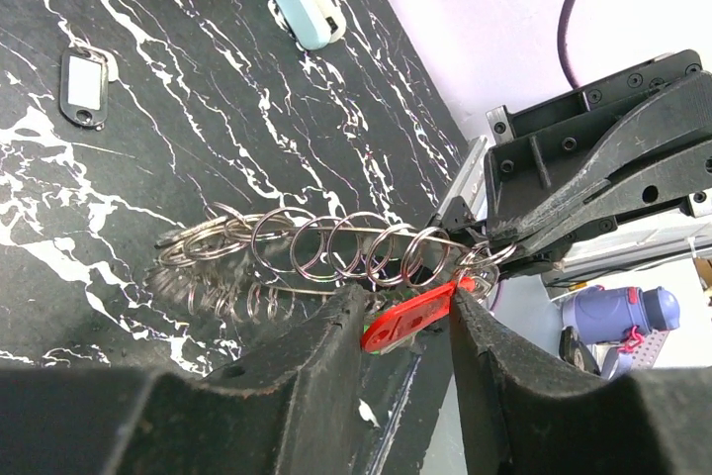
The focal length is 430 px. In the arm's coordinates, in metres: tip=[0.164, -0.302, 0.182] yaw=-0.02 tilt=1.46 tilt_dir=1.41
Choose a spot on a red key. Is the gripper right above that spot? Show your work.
Red key: at (417, 312)
Spot straight below the gripper: (166, 361)
Offset right in the image: about 0.002 m
Offset up in the image: about -0.007 m (measured parallel to the ground, though from here the point appears above the landing spot)
Image right, in the arm's axes = (cos(yaw), sin(yaw)) = (cos(-0.02), sin(-0.02)) = (1.000, -0.020)
Image up, in the arm's axes = (-sin(yaw), cos(yaw)) = (0.020, 1.000)
Move = offset right * image right + offset up * image up = 0.002 * (1.000, -0.020) + (-0.007) * (0.020, 1.000) = (0.002, -0.007) m
Goal = tip + move = (0.164, -0.302) + (0.002, -0.007) = (0.166, -0.309) m
Length of the move = sqrt(0.002^2 + (-0.007)^2) = 0.007 m
Lined up (within 0.02 m)? 0.007 < 0.02, so yes
